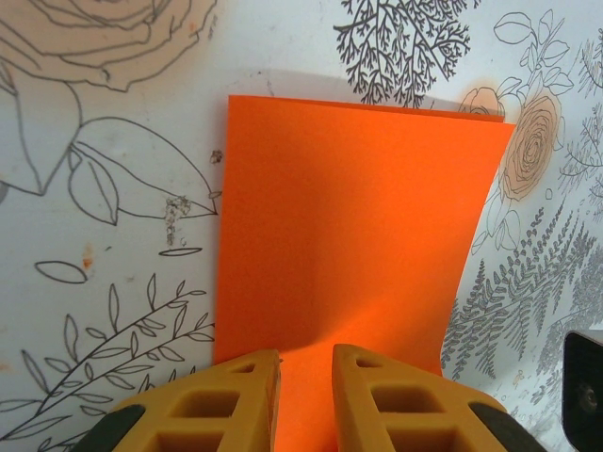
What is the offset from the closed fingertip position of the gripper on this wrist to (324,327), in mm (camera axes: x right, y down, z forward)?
(5, -8, 5)

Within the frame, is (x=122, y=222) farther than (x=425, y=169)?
No

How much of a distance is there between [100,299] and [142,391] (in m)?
0.02

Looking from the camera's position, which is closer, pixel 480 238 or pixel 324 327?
pixel 324 327

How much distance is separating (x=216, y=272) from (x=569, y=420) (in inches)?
5.99

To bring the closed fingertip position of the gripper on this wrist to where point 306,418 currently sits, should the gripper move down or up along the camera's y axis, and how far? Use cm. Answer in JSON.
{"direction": "down", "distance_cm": 2.2}

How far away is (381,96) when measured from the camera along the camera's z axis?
8.5cm

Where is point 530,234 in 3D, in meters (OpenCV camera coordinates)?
(0.104, 0.004, 0.164)

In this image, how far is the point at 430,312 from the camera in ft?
0.42

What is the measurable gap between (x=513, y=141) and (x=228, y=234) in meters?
0.11

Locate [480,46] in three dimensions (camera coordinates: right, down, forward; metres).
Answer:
(0.050, -0.049, 0.100)

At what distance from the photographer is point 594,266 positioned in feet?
0.81

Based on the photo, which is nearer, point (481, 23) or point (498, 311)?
point (481, 23)

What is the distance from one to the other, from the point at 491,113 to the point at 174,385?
115mm

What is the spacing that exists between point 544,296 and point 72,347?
0.740 ft

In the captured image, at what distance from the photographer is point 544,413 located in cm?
30.7

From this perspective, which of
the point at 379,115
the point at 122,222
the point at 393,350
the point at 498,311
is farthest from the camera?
the point at 498,311

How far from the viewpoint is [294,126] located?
0.237 ft

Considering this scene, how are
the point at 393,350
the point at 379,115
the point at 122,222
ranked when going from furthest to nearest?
the point at 393,350 → the point at 379,115 → the point at 122,222

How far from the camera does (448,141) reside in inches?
3.97

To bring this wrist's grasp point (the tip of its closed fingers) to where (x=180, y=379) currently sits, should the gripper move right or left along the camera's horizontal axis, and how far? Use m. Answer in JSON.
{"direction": "left", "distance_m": 0.025}

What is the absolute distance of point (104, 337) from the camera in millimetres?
66

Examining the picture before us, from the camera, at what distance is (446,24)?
90 millimetres

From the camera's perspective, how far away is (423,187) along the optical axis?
0.334 feet

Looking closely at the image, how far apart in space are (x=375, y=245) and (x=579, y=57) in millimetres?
114

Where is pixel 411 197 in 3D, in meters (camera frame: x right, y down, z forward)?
(0.031, -0.008, 0.100)

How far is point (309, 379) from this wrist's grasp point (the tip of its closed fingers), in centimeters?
1.3
